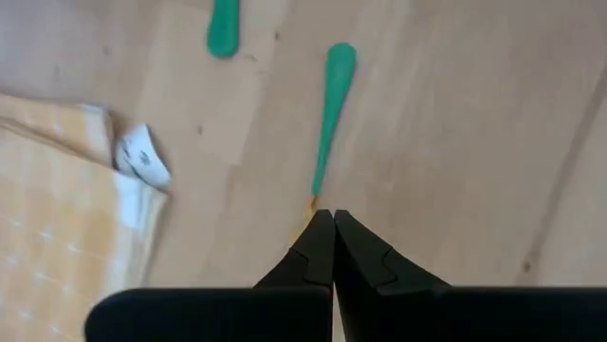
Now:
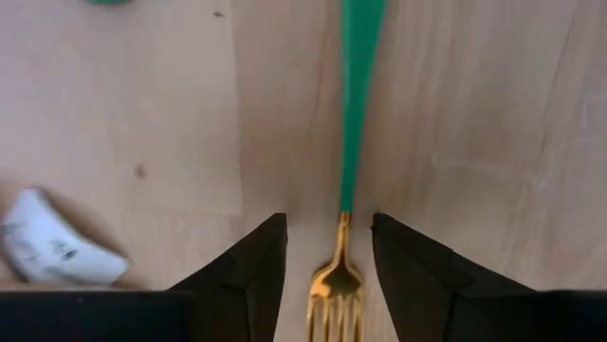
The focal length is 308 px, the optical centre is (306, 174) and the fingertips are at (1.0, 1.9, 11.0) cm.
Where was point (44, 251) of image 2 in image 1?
[134, 156]
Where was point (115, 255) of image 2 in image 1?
[166, 170]
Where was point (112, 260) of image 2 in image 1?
[163, 172]
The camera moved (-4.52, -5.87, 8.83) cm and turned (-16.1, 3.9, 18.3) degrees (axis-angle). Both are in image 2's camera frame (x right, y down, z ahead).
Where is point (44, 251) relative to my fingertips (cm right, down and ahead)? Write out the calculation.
Same point in image 1: (134, 156)
Lens distortion: small
Without the rotation = (134, 156) rotated by (16.1, -3.9, -18.3) degrees = (88, 129)
Shift in y = 129 - 251 = -122 px
Pixels from centre = 129 - 174 = -45 px
Depth = (focal length · move down - pixels from centre · move ahead) / shift = (308 · (-5.87) - (-45) · 8.83) / (-122) = (-1807.96 - (-397.35)) / (-122) = -1410.61 / (-122) = 11.6 cm
Right of the camera = (x - centre x) · depth / focal length = (44 - 306) · 11.6 / 308 = -9.9 cm
Down from the camera = (y - centre y) · depth / focal length = (251 - 174) · 11.6 / 308 = 2.9 cm
Offset = (right, down, depth) - fingertips = (-9.9, 2.9, 11.6) - (1.0, 1.9, 11.0) = (-10.9, 1.0, 0.6) cm
Between the fingers? no
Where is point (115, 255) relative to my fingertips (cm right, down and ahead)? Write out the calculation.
Same point in image 1: (166, 170)
Lens distortion: small
Without the rotation = (166, 170) rotated by (16.1, -3.9, -18.3) degrees = (129, 132)
Shift in y = 132 - 255 = -123 px
Pixels from centre = 132 - 174 = -42 px
Depth = (focal length · move down - pixels from centre · move ahead) / shift = (308 · (-5.87) - (-42) · 8.83) / (-123) = (-1807.96 - (-370.86)) / (-123) = -1437.1 / (-123) = 11.7 cm
Right of the camera = (x - centre x) · depth / focal length = (115 - 306) · 11.7 / 308 = -7.3 cm
Down from the camera = (y - centre y) · depth / focal length = (255 - 174) · 11.7 / 308 = 3.1 cm
Offset = (right, down, depth) - fingertips = (-7.3, 3.1, 11.7) - (1.0, 1.9, 11.0) = (-8.3, 1.2, 0.7) cm
Between the fingers? no
